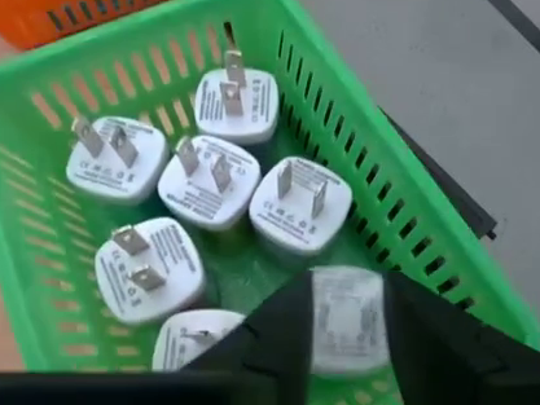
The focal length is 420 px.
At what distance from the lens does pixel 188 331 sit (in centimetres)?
12.1

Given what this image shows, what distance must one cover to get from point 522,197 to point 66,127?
1115mm

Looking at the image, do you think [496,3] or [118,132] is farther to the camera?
[496,3]

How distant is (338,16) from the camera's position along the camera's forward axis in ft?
4.217

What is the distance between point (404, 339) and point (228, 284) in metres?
0.090

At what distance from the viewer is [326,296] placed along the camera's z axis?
94mm

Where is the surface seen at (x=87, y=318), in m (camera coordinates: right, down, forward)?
(-0.054, 0.035, 0.127)

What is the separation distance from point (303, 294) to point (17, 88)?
4.59 inches

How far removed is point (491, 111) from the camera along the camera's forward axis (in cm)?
111.9

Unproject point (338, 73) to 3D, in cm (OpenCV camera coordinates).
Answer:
(2.2, -4.1, 13.2)

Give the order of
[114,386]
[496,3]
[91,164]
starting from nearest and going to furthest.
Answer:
1. [114,386]
2. [91,164]
3. [496,3]

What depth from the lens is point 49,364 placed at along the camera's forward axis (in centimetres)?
10.3

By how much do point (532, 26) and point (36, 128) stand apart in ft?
4.979

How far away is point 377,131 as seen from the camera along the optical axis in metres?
0.123

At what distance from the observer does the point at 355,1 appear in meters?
1.305

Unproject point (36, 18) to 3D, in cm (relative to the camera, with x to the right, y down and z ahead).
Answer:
(-10.5, -8.3, 20.1)

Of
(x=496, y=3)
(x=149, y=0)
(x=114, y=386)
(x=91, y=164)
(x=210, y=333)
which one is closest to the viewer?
(x=114, y=386)

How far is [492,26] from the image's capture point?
4.091ft

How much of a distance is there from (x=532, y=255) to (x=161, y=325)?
3.471 ft

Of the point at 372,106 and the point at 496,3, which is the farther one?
the point at 496,3

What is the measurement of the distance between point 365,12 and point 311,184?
4.331 ft

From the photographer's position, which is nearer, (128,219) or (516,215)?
(128,219)

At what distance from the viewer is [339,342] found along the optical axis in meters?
0.090
